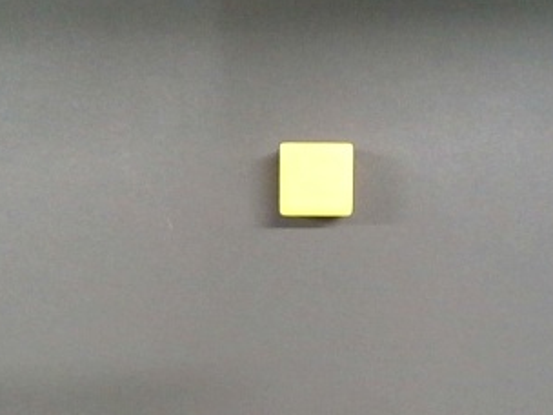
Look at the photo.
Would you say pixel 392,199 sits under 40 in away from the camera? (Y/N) Y
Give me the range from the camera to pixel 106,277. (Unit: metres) 0.549 m
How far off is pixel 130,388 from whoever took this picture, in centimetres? 55.0 cm
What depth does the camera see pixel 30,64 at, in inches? 21.6 in
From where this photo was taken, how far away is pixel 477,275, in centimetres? 53.6 cm
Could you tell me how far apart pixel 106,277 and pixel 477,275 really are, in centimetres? 28.7 cm
